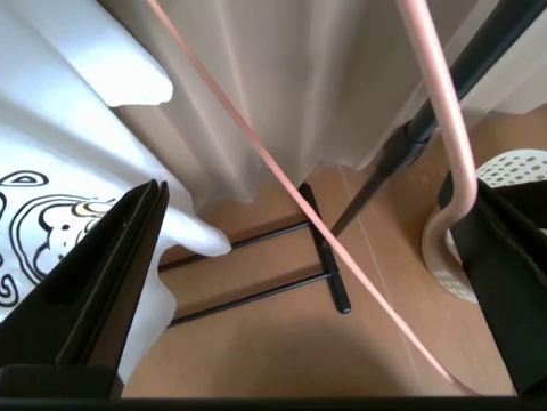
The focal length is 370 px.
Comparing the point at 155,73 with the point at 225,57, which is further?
the point at 225,57

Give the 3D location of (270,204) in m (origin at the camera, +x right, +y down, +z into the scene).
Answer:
(-0.010, -0.004, 1.176)

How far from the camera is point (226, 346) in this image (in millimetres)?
1070

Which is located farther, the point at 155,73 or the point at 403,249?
the point at 403,249

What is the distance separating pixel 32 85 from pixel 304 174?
82.6 centimetres

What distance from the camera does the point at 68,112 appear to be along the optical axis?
1.085 feet

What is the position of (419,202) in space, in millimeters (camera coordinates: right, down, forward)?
(456, -10, 1163)

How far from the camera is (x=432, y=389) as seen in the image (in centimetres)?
102.9

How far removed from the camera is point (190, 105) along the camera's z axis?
0.498 m

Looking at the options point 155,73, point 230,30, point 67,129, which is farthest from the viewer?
point 230,30

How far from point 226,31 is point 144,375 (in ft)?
3.127

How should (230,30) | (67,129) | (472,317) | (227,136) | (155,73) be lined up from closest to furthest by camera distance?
(67,129) < (155,73) < (230,30) < (227,136) < (472,317)

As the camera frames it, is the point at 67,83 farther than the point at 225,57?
No

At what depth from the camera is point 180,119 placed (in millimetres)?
551

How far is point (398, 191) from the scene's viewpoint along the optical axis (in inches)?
46.25

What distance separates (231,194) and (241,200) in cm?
7.0

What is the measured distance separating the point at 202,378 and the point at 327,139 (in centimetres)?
74.8

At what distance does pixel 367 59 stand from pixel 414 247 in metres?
0.661

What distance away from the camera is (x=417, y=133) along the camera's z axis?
313 millimetres

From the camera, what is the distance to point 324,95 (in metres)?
0.650

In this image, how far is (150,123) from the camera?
0.558m

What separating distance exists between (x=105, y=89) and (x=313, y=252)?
0.841 meters

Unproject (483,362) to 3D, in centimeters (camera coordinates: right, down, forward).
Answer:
(59.2, 44.1, 104.1)
